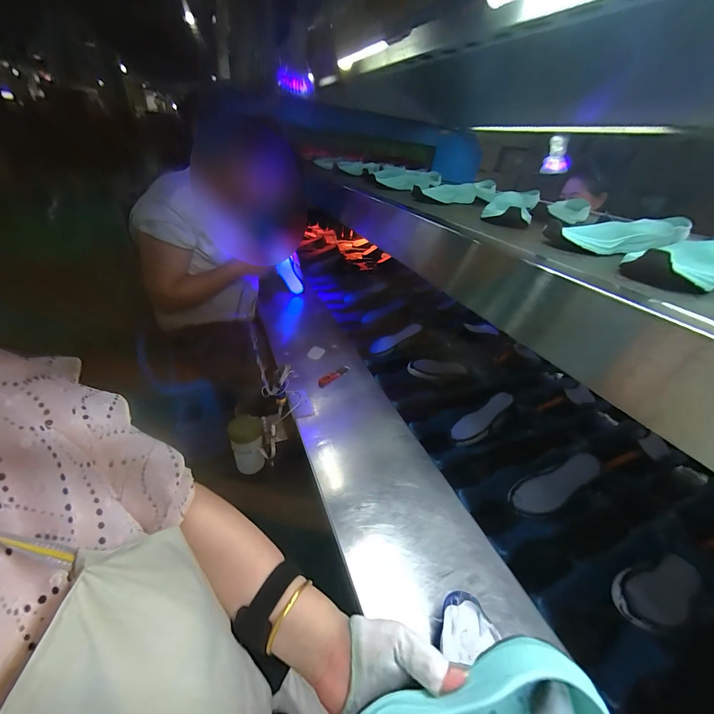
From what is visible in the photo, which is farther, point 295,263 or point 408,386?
point 295,263

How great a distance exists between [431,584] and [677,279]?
49.3 centimetres

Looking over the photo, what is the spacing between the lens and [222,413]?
104.5 cm

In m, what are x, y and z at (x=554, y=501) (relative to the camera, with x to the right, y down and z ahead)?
(0.381, 0.279, 0.583)

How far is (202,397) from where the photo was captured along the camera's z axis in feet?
3.44

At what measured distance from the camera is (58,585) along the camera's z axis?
14.7 cm

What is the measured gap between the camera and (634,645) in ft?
1.44

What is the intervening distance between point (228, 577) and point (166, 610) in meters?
0.11

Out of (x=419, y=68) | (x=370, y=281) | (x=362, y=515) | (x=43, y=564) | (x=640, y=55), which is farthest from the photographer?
(x=370, y=281)

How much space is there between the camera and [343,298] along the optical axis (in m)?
1.32

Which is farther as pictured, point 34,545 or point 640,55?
point 640,55

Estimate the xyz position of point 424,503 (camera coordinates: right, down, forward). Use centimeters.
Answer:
(12.1, 26.1, 53.6)

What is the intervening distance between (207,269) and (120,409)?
81.2 centimetres

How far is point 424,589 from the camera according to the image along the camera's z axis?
0.43 m

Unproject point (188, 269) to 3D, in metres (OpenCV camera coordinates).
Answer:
(-0.506, -0.263, 0.903)

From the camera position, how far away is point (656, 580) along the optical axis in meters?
0.45

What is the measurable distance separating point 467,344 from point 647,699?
32.12 inches

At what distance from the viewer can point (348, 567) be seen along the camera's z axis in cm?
44.5

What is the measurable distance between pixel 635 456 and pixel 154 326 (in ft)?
4.70

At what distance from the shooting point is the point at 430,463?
24.05 inches

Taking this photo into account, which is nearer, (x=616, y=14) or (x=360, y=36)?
(x=360, y=36)

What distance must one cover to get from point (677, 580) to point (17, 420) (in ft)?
2.62

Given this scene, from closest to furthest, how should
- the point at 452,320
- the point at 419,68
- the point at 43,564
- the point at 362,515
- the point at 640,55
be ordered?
the point at 43,564
the point at 362,515
the point at 419,68
the point at 640,55
the point at 452,320
